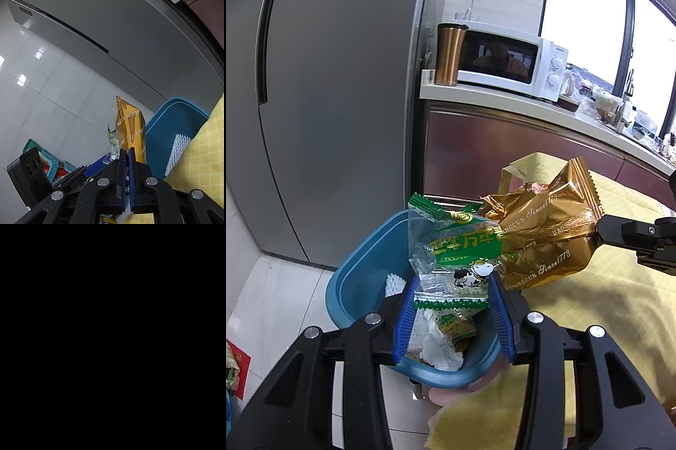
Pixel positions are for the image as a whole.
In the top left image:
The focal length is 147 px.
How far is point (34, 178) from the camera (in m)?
0.16
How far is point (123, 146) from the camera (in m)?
0.13
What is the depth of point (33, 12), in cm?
65.6
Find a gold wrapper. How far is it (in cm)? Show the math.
Pixel: (131, 128)
Opposite edges: (116, 130), (144, 129)
Span in pixels = √((144 - 116)² + (130 - 129)²) = 28 px
True span ≈ 2.6 cm
Distance = focal length × true span / span in pixels = 147 × 2.6 / 28 = 13.7 cm
